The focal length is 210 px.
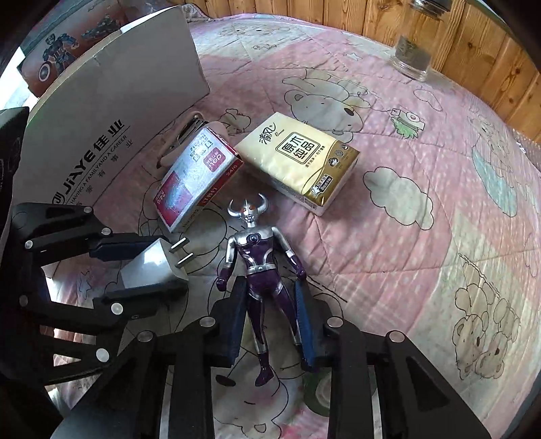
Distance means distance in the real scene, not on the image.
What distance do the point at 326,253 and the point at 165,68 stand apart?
0.700 ft

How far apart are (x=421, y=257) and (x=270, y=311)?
0.115 meters

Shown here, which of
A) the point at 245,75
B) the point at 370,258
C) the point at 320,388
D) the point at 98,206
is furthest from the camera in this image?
the point at 245,75

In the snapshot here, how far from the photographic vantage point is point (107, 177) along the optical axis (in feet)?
0.521

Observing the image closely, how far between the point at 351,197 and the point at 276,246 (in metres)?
0.066

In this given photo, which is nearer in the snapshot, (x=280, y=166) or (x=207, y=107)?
(x=280, y=166)

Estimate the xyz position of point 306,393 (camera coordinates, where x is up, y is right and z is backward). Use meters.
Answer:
(-0.103, 0.023, -0.099)

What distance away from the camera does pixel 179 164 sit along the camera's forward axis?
0.132 m

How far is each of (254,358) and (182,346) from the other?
67 mm

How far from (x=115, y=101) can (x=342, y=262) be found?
0.221 meters

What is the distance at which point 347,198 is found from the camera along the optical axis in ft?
0.467

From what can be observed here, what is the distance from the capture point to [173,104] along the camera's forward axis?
17.1cm

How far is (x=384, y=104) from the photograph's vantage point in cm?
17.5

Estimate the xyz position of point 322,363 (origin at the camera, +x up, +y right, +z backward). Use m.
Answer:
(-0.052, 0.020, -0.067)

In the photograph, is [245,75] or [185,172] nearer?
[185,172]

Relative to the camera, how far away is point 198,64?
6.22 inches

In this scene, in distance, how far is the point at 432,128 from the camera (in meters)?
0.162

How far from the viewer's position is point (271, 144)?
132 millimetres

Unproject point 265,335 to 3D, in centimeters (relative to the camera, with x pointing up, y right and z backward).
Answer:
(-6.6, -0.3, -11.7)

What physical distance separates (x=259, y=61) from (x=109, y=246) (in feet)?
0.921

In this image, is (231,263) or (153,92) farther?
(153,92)

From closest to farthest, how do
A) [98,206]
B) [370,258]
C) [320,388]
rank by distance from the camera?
1. [320,388]
2. [370,258]
3. [98,206]

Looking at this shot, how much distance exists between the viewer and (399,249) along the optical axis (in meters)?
0.127
